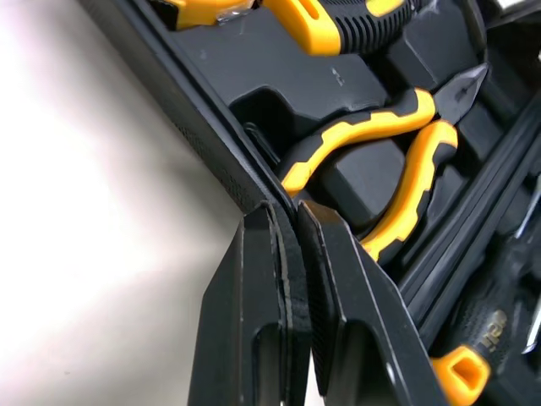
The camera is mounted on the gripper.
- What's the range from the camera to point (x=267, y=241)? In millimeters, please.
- 69 millimeters
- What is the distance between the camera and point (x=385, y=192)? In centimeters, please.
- 13 centimeters
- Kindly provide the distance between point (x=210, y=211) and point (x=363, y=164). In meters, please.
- 0.06 meters
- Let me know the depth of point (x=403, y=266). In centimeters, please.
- 12 centimeters
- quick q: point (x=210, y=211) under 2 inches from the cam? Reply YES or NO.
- NO
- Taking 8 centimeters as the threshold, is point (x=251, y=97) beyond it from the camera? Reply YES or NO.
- YES
